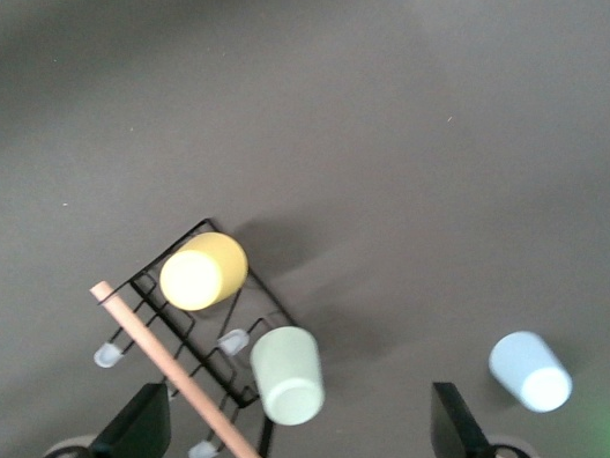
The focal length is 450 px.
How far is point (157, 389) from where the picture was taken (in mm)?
144

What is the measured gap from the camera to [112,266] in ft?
1.880

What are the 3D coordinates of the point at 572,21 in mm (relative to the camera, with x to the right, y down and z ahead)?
(309, -240, 507)

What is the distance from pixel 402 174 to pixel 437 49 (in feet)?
0.486

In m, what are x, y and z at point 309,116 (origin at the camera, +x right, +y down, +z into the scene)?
(0.005, -0.133, 0.533)

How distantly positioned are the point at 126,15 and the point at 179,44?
0.066 metres

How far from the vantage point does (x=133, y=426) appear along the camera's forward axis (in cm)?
12.4

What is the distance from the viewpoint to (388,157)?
0.541m

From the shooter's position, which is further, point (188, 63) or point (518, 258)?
point (518, 258)

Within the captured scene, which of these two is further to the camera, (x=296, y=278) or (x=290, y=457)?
(x=290, y=457)

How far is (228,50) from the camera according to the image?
0.522 m

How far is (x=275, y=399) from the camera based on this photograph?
16.64 inches

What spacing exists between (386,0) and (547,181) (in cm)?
28.9

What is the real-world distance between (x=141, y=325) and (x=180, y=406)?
256 mm

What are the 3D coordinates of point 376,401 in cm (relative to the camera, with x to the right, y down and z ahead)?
(9.7, 23.7, 60.2)

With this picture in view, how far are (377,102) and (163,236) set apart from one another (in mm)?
308

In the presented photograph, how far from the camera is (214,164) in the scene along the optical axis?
54.7 centimetres

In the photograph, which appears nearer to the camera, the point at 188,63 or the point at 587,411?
the point at 188,63

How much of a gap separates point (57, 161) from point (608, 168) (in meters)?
0.675

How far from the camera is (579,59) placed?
1.688 feet

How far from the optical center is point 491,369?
59.0 centimetres
